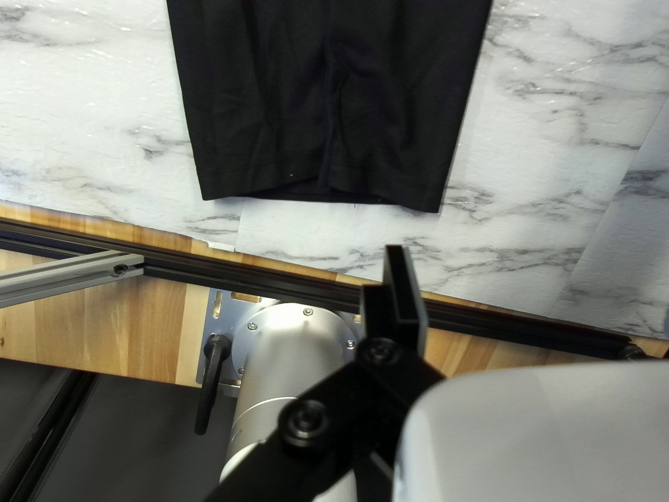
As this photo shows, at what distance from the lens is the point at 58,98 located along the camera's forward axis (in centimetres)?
37.2

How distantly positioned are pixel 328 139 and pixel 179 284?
19.7 cm

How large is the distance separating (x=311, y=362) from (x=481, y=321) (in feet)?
0.58

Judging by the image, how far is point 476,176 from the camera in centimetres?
40.9

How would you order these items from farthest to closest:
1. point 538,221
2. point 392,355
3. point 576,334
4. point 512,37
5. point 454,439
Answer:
point 576,334 > point 538,221 > point 512,37 > point 392,355 > point 454,439

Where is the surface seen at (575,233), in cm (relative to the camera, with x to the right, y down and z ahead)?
(21.6, -1.6, 43.6)

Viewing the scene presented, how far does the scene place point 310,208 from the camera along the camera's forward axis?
0.42 meters

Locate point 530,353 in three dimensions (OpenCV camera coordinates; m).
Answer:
(0.205, 0.107, 0.509)

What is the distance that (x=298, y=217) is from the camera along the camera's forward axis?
1.385 feet

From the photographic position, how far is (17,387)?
2.864 ft

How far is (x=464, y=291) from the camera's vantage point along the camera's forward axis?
1.516ft

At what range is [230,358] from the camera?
485 mm

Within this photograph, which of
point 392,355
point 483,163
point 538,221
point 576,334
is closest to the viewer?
point 392,355

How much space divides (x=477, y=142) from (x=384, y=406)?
13.25 inches

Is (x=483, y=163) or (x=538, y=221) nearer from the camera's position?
(x=483, y=163)

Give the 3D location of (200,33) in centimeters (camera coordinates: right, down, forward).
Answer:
(-9.5, -15.4, 34.9)

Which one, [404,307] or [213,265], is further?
[213,265]

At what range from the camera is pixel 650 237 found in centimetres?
44.1

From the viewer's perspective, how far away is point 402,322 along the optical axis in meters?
0.11

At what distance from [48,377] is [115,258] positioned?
643 mm

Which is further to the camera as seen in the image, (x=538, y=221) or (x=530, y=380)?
(x=538, y=221)

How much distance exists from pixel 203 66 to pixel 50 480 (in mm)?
726

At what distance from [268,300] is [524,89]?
28.2 centimetres
